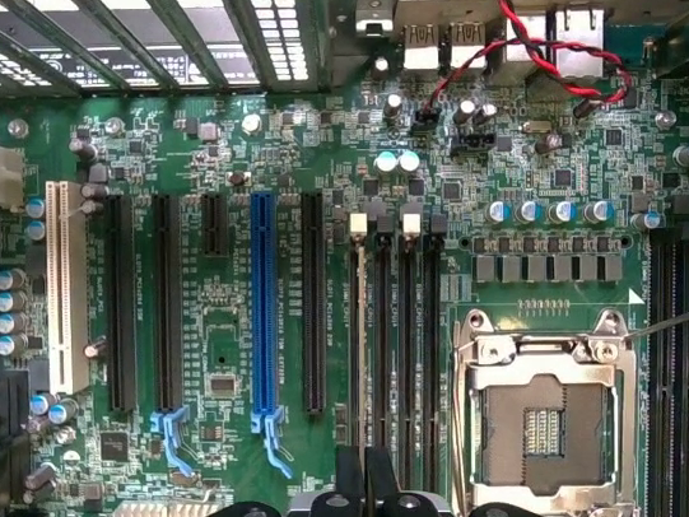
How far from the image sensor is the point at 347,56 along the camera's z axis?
211 millimetres

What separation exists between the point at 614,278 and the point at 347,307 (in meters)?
0.109

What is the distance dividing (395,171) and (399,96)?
0.104 feet

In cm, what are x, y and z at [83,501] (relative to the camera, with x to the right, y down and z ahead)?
(-11.4, 10.6, 20.9)

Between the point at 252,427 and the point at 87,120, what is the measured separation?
5.77 inches

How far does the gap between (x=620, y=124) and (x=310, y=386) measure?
169 millimetres

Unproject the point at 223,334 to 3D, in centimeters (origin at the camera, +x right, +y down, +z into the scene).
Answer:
(-5.1, 3.2, 21.0)

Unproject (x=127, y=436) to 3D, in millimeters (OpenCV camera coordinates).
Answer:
(-93, 77, 209)

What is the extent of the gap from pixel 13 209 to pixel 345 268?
0.142 metres

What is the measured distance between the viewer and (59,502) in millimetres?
209

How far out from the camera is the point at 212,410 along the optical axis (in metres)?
0.210

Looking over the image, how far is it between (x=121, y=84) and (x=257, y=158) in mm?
63

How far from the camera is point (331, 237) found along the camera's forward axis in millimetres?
211

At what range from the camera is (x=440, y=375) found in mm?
210

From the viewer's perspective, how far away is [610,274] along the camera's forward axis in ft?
0.674

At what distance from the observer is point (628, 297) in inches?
8.34

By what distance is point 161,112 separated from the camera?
21.1 centimetres

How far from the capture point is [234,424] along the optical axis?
210mm
